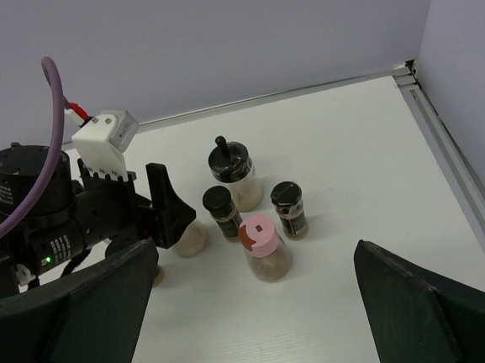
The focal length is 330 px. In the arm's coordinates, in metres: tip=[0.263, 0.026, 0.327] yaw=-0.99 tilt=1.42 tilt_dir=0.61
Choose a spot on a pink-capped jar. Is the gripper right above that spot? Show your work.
Pink-capped jar: pixel (268, 255)
Spot straight below the gripper: (310, 352)
Offset right in the image ≈ -0.038 m
Offset up in the image ≈ 0.105 m
Image right, in the arm's axes = (cos(yaw), sin(yaw)) = (cos(-0.99), sin(-0.99)) = (0.549, -0.836)
Image up, in the arm's axes = (-sin(yaw), cos(yaw)) = (0.836, 0.549)
Move = offset right · image right + offset up · image up = -0.038 · (0.549, -0.836) + 0.105 · (0.836, 0.549) = (0.067, 0.089) m
Target = tip + move = (0.263, 0.026) + (0.067, 0.089) = (0.330, 0.115) m
Length of the move = √(0.067² + 0.089²) = 0.111 m
Lined up (within 0.02 m)? 0.111 ≥ 0.02, so no
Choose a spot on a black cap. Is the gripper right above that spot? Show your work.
Black cap: pixel (229, 160)
Spot straight below the gripper: (310, 352)
Offset right in the image ≈ -0.087 m
Offset up in the image ≈ 0.241 m
Image right, in the arm's axes = (cos(yaw), sin(yaw)) = (cos(-0.99), sin(-0.99)) = (0.549, -0.836)
Image up, in the arm's axes = (-sin(yaw), cos(yaw)) = (0.836, 0.549)
Move = offset right · image right + offset up · image up = -0.087 · (0.549, -0.836) + 0.241 · (0.836, 0.549) = (0.154, 0.205) m
Target = tip + move = (0.263, 0.026) + (0.154, 0.205) = (0.417, 0.231) m
Length of the move = √(0.154² + 0.205²) = 0.256 m
Lined up (within 0.02 m)? 0.256 ≥ 0.02, so no
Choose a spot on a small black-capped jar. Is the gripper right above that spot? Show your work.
Small black-capped jar: pixel (287, 201)
Spot straight below the gripper: (310, 352)
Offset right in the image ≈ -0.007 m
Offset up in the image ≈ 0.166 m
Image right, in the arm's axes = (cos(yaw), sin(yaw)) = (cos(-0.99), sin(-0.99)) = (0.549, -0.836)
Image up, in the arm's axes = (-sin(yaw), cos(yaw)) = (0.836, 0.549)
Move = offset right · image right + offset up · image up = -0.007 · (0.549, -0.836) + 0.166 · (0.836, 0.549) = (0.135, 0.097) m
Target = tip + move = (0.263, 0.026) + (0.135, 0.097) = (0.398, 0.123) m
Length of the move = √(0.135² + 0.097²) = 0.166 m
Lined up (within 0.02 m)? 0.166 ≥ 0.02, so no
